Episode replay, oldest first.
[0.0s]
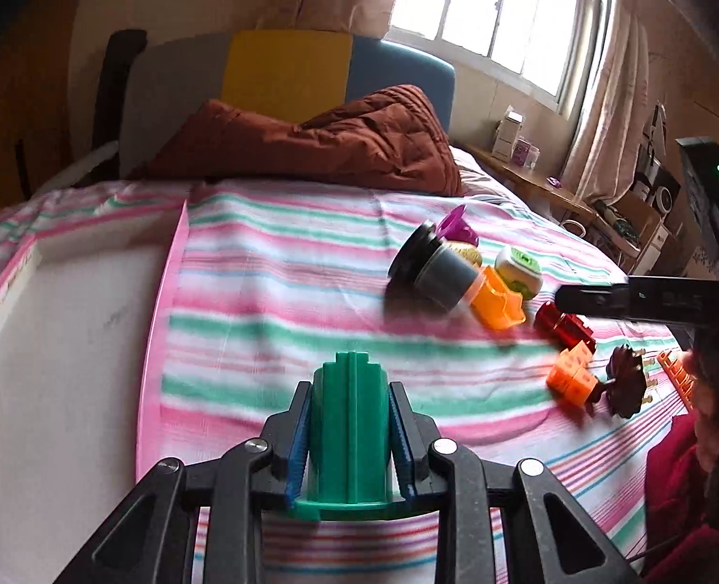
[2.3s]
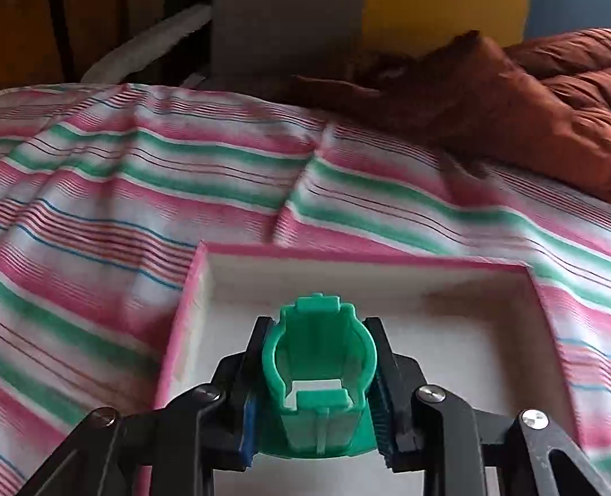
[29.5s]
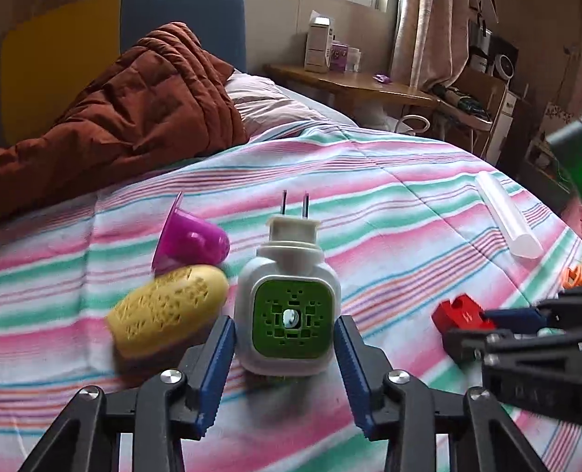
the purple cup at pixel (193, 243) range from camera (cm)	16.7
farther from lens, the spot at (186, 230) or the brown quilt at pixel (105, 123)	brown quilt at pixel (105, 123)
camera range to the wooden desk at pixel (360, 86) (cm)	76.5
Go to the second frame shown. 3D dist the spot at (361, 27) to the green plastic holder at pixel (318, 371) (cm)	79.9
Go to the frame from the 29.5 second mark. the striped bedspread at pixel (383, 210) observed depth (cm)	26.5
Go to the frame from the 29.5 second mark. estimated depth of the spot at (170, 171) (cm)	27.6
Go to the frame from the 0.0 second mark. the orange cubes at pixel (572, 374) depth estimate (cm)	17.2
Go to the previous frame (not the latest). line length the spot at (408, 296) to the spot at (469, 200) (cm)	12.1
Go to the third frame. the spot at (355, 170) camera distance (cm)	32.6
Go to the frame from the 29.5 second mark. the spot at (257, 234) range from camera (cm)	22.0
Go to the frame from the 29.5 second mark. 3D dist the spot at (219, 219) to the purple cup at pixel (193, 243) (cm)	6.4
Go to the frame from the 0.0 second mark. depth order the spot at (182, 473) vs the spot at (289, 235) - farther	spot at (289, 235)
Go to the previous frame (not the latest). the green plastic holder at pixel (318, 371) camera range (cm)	11.8
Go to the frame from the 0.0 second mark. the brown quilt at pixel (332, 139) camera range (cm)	35.9
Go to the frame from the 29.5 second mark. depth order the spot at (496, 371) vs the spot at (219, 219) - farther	spot at (219, 219)
